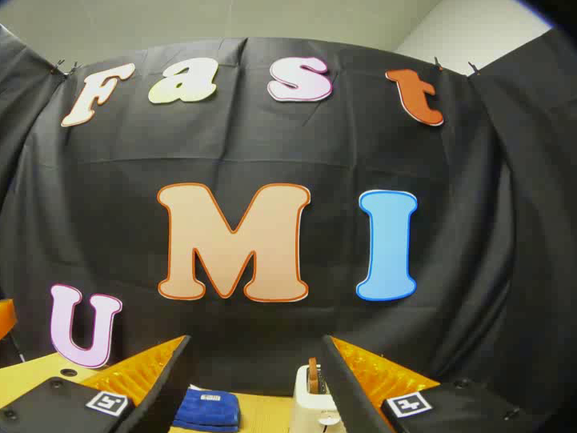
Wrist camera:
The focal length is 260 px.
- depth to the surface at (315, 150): 0.68 m
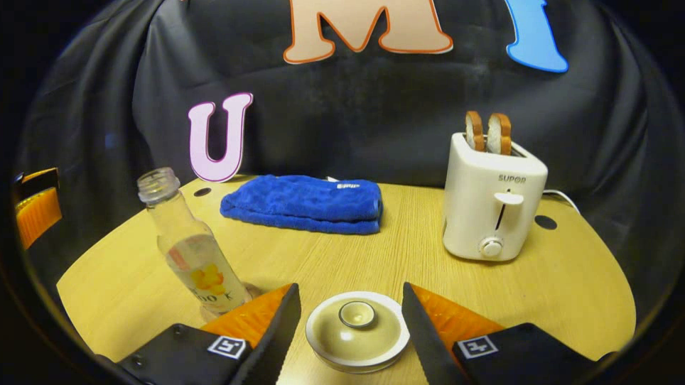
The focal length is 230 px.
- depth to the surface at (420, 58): 0.40 m
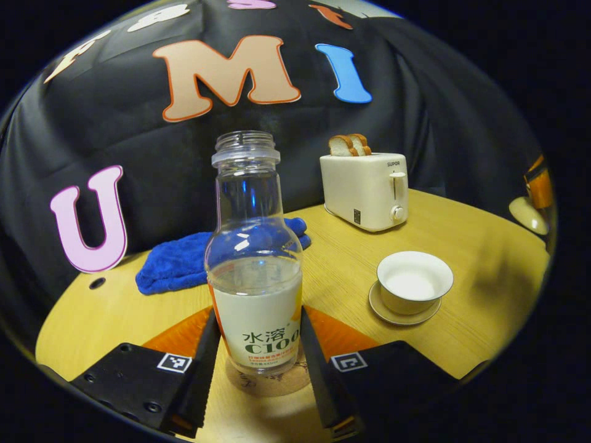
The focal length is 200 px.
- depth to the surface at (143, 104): 0.27 m
